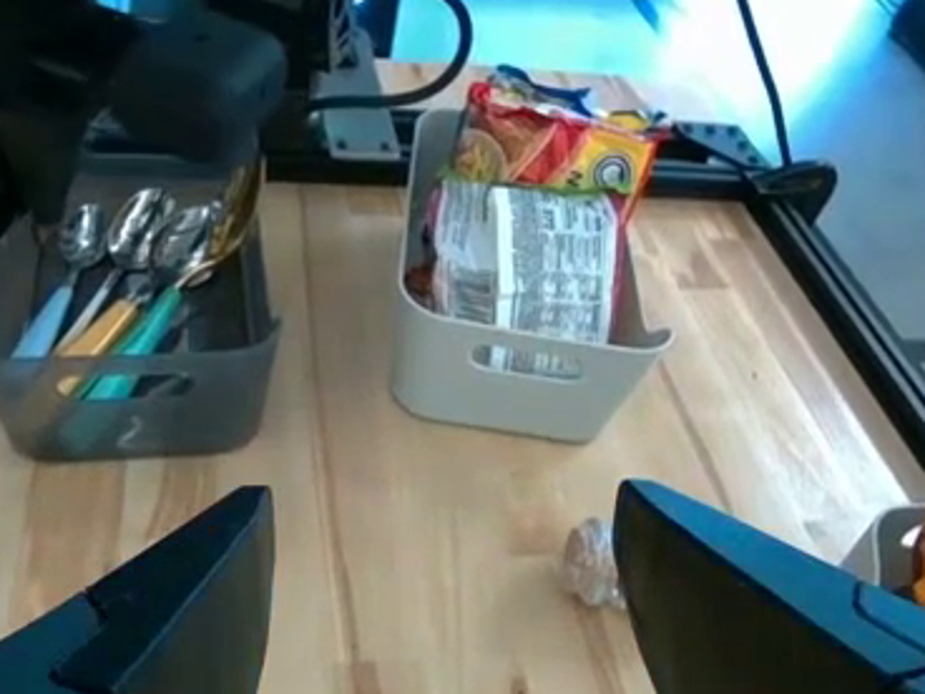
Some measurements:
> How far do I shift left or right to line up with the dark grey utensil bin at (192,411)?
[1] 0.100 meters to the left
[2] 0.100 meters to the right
1
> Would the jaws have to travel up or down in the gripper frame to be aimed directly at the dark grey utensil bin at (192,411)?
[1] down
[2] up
1
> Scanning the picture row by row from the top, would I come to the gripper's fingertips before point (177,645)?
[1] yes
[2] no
1
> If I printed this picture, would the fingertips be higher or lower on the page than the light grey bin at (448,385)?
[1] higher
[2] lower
2
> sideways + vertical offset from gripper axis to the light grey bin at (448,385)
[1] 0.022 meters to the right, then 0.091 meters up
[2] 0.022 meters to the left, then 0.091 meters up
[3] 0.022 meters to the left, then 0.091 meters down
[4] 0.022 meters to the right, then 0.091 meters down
4
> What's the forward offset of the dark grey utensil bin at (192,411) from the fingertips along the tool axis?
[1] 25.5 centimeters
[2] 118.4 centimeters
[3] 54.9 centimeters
1
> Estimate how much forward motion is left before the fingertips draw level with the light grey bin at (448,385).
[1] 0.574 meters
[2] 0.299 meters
2
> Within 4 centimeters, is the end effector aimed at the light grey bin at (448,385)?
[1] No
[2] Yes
1
